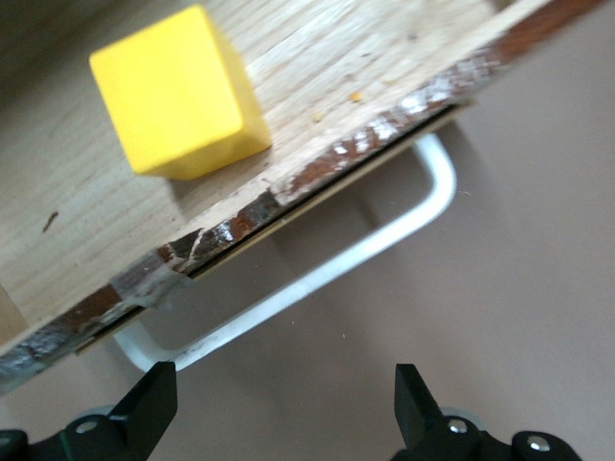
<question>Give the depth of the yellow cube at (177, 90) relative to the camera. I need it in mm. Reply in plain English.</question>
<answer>It's roughly 140 mm from the lens.</answer>
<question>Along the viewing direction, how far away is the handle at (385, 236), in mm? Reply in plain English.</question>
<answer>That's 156 mm.</answer>
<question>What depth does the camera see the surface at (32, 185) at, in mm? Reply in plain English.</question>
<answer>Estimated at 203 mm.</answer>
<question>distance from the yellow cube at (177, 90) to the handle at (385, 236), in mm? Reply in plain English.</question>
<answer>100 mm or so.</answer>
